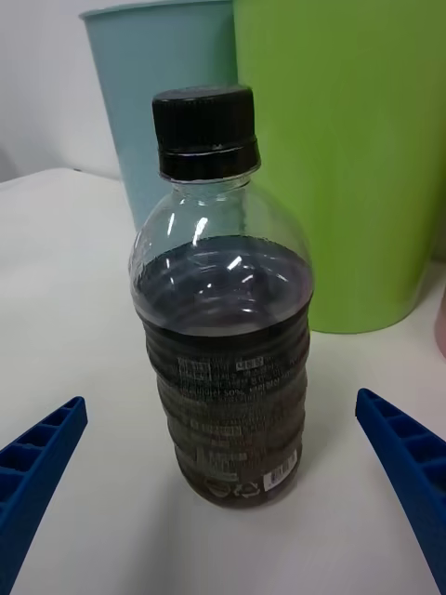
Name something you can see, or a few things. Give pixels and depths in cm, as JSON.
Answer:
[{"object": "bottle", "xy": [223, 307], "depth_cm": 11.4}]

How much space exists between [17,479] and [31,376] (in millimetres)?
194

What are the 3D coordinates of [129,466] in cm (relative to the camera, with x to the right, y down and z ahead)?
(-5.1, 9.5, 20.7)

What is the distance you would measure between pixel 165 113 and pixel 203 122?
1.1 cm

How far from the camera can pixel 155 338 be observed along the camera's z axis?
0.126m

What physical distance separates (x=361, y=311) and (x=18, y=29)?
0.748 m

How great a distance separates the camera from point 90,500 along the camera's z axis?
0.632ft

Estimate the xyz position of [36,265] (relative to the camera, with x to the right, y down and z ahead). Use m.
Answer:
(-0.210, -0.040, 0.418)

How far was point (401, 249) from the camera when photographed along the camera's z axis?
0.244 metres

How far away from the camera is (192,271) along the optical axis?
11.4cm

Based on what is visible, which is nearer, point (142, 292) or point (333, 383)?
point (142, 292)

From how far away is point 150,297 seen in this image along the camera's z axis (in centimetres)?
11.9

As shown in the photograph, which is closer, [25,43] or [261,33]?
[261,33]

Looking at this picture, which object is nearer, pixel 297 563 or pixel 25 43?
pixel 297 563

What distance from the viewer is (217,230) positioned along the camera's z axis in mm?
114

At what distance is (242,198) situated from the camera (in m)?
0.117

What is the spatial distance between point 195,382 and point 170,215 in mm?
57

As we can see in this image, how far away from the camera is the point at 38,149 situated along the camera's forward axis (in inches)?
30.82
